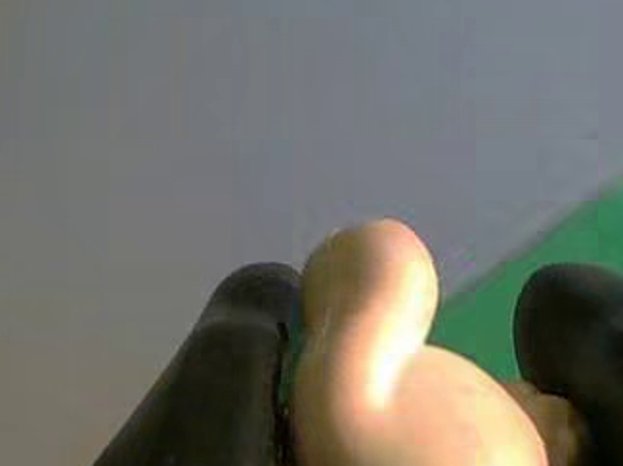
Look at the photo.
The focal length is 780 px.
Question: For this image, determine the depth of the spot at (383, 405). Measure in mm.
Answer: 68 mm

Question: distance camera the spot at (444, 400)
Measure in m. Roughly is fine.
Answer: 0.07 m

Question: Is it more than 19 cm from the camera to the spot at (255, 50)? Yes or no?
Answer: yes

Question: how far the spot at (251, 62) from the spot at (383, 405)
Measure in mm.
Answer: 390 mm

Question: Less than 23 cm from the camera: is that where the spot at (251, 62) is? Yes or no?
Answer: no

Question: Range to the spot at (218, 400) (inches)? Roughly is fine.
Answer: 3 in

